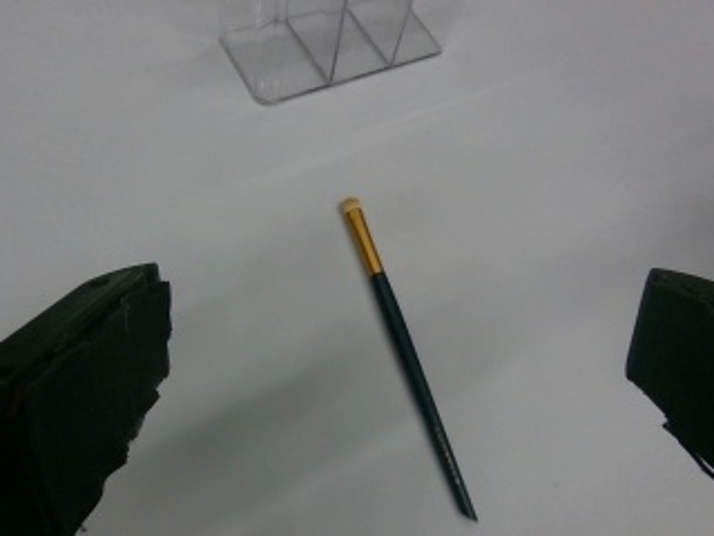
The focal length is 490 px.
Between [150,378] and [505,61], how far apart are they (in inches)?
12.08

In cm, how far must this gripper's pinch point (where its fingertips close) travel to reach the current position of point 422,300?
11.9

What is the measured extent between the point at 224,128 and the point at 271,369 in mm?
129

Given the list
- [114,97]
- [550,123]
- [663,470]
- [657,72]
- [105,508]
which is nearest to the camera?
[105,508]

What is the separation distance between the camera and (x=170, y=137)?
0.795 feet

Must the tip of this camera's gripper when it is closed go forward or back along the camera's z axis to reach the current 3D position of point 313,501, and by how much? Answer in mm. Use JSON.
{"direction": "forward", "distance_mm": 72}

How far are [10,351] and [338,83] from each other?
0.812 ft

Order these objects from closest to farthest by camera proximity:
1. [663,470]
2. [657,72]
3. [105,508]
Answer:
1. [105,508]
2. [663,470]
3. [657,72]

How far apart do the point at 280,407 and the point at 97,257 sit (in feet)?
0.338

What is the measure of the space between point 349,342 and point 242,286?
54mm

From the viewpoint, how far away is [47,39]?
0.254m

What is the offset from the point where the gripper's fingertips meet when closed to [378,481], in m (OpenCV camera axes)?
(0.000, 0.077, 0.079)

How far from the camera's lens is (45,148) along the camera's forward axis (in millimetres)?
227

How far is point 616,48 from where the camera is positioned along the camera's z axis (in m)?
0.340

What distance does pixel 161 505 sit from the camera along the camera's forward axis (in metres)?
0.175

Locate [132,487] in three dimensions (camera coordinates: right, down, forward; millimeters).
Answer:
(-82, 81, 176)

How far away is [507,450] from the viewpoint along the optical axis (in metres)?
0.208

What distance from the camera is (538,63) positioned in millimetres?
318

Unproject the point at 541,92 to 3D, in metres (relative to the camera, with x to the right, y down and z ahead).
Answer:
(0.116, -0.111, 0.306)

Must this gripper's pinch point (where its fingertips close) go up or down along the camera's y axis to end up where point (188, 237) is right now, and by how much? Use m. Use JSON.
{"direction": "up", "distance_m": 0.021}

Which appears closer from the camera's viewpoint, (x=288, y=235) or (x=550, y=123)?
(x=288, y=235)

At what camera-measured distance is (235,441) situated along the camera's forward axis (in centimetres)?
18.9

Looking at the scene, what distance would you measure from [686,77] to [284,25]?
29.2 cm

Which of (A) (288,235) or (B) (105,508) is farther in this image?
(A) (288,235)

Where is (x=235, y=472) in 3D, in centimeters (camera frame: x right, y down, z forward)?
(-4.7, 7.8, 18.5)

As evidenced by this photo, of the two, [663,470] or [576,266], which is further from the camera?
[576,266]

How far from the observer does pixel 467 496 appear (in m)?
0.195
